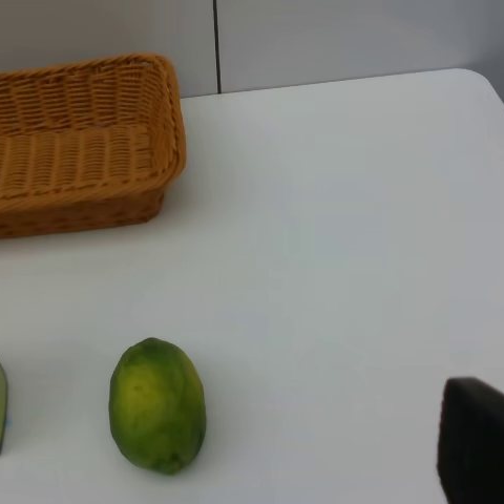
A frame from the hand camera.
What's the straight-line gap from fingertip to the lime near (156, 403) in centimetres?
24.3
